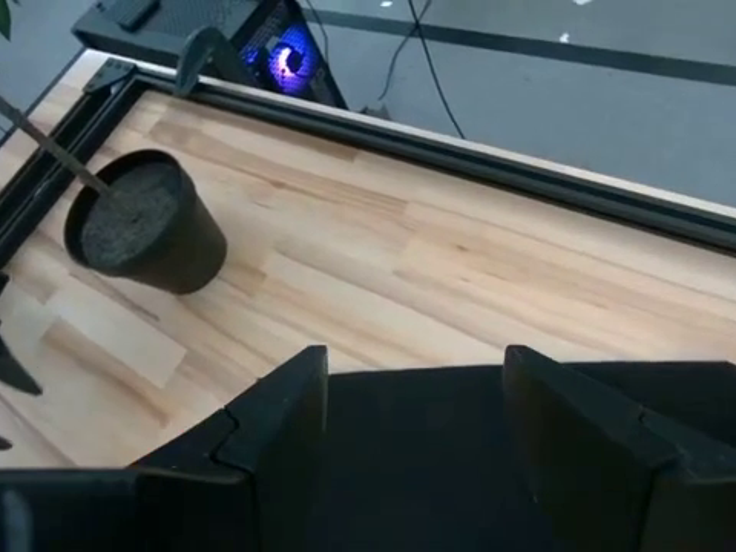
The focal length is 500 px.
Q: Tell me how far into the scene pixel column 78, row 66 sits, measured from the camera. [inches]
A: around 29.8 inches
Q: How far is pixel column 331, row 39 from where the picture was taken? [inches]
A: around 76.8 inches
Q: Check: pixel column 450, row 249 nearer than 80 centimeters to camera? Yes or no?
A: yes
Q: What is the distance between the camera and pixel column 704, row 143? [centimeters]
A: around 130.0 centimeters
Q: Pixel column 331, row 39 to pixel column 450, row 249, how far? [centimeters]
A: around 178.4 centimeters
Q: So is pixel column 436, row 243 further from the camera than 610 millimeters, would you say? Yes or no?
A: no
